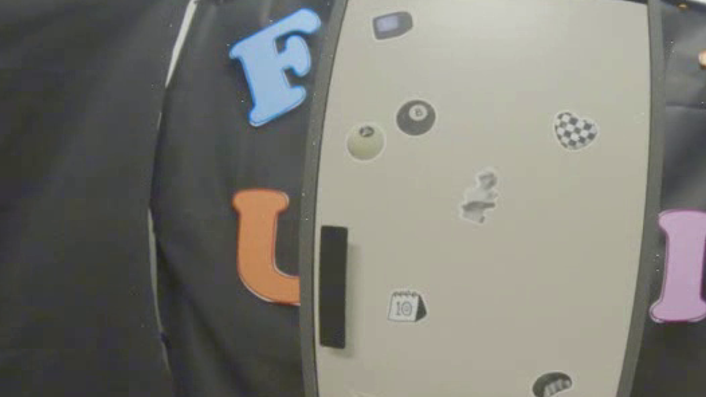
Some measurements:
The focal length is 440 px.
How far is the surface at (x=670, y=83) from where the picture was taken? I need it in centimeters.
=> around 85.5 cm
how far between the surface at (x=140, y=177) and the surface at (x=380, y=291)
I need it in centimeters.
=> around 100.3 cm
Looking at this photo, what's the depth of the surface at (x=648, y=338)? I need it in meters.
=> around 0.815 m
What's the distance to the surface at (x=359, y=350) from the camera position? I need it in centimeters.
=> around 46.9 cm
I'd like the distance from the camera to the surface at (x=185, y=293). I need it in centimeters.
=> around 115.0 cm
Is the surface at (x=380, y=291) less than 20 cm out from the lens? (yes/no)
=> no
